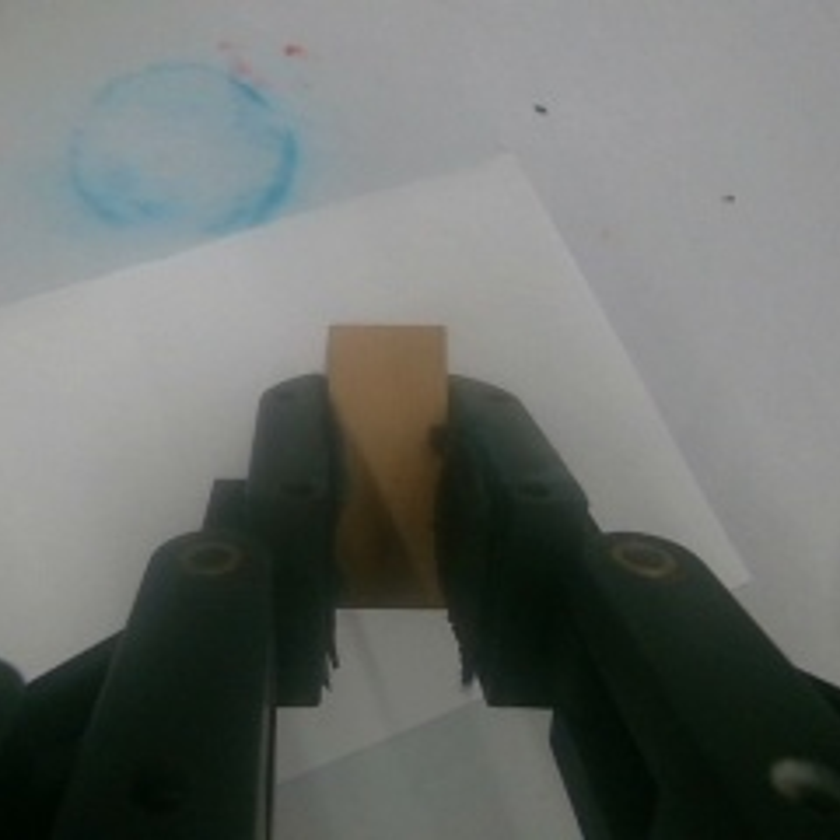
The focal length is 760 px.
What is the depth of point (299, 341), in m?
0.15
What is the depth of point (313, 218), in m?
0.16
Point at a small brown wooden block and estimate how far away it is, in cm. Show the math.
Pixel: (386, 358)
Endpoints: (386, 327), (386, 607)
Apparent size = 607 - 327 = 280 px
Real size ≈ 3.5 cm
Depth = focal length * real size / apparent size = 760 * 3.5 / 280 = 9.5 cm
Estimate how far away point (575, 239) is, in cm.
15.9
